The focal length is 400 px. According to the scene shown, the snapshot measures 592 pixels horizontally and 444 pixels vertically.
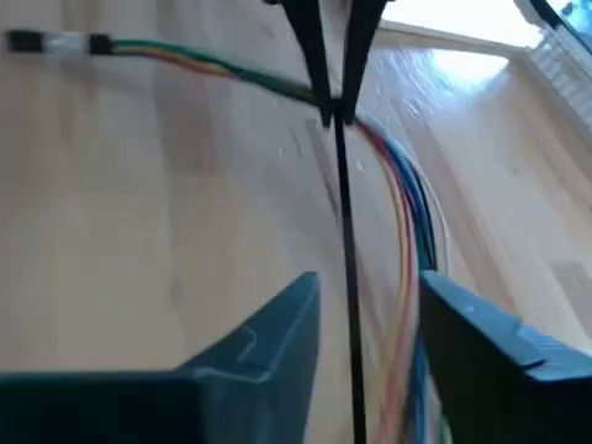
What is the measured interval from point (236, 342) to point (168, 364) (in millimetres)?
113

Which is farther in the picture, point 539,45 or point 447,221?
point 539,45

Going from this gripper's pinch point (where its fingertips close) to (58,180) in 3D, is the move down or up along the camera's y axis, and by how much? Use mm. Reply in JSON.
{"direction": "up", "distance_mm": 37}

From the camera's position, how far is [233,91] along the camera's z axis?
257 millimetres

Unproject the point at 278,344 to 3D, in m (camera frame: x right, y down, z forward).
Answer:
(-0.003, 0.020, 0.065)

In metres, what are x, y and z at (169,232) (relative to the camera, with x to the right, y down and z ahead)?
(-0.058, 0.005, 0.194)

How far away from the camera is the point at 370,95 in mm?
309

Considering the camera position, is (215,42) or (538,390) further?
(215,42)

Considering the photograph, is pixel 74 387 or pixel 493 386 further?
pixel 493 386

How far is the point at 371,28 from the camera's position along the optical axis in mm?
189

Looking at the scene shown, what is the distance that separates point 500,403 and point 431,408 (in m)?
0.151

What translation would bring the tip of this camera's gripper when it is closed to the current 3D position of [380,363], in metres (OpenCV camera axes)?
(0.021, 0.052, 0.090)

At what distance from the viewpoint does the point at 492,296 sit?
0.248 metres

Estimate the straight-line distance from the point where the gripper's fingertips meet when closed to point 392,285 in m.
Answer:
0.123

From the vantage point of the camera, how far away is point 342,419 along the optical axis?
6.97 inches

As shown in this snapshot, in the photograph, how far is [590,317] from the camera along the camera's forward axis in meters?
0.273

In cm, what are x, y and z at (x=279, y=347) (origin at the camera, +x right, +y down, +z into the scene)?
(-0.2, 2.0, 6.4)

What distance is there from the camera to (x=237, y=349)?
6.4 cm

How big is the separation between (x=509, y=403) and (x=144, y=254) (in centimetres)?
16.1

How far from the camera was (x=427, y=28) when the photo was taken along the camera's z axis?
40.2 cm

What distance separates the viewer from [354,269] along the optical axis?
0.221 m

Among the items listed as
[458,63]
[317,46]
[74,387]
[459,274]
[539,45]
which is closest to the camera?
[74,387]

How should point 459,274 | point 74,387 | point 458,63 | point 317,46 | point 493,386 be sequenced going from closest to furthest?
point 74,387
point 493,386
point 317,46
point 459,274
point 458,63

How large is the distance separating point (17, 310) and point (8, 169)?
64mm

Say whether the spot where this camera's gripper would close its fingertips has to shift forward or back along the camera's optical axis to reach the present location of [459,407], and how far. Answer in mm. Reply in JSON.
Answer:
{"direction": "back", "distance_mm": 31}

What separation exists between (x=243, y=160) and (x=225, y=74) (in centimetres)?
6.6
